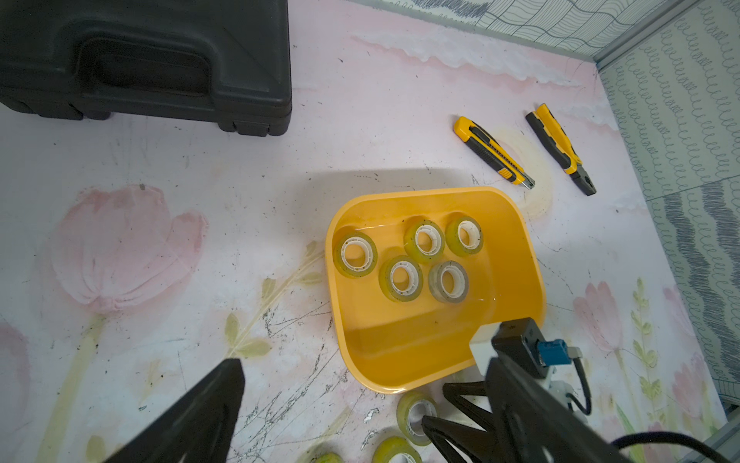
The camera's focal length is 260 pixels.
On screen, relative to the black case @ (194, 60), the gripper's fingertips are lower.
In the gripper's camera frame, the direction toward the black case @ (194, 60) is up.
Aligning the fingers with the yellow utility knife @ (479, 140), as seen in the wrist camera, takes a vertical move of 2.0 cm up.
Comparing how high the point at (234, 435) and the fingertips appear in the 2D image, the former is lower.
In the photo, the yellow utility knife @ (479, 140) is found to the right of the gripper.
